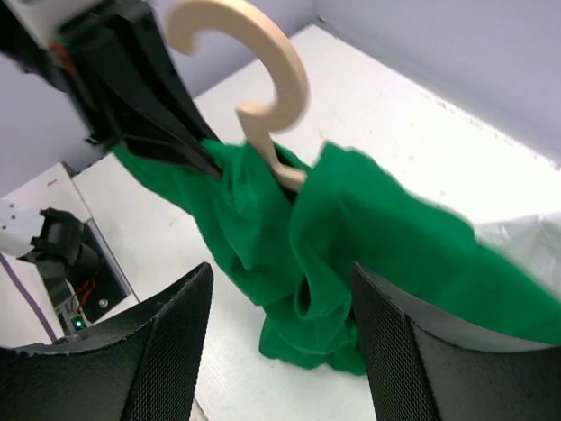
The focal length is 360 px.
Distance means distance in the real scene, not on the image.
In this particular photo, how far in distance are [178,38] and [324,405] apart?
1.561 feet

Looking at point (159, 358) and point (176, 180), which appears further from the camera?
point (176, 180)

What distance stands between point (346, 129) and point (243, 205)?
53.8 centimetres

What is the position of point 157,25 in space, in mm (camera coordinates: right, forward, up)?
(-80, 229, 119)

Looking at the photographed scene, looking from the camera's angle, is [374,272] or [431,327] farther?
[374,272]

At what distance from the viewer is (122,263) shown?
0.641 m

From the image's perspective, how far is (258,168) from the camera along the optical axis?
0.744ft

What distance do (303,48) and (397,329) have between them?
90.5 centimetres

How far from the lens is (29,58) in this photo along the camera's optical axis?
23.2 centimetres

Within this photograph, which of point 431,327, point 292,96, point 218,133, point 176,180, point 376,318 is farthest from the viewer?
point 218,133

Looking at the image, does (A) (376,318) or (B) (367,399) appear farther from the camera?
(B) (367,399)

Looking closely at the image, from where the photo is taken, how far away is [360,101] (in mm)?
757

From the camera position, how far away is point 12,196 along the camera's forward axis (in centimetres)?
76.2

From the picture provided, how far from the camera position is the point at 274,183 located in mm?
230

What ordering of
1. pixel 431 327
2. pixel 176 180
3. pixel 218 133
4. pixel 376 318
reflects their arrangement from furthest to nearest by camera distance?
pixel 218 133 → pixel 176 180 → pixel 376 318 → pixel 431 327

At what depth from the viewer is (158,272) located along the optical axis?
2.036 ft

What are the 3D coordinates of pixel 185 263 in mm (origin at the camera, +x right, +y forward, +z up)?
(-167, 621, -93)

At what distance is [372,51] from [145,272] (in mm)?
698

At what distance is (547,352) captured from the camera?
40mm

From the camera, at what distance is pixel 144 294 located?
0.602 meters

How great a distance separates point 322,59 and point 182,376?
0.859 meters

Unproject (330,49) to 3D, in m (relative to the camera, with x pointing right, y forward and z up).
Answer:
(0.123, 0.863, 0.392)

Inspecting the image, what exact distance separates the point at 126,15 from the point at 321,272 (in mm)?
204
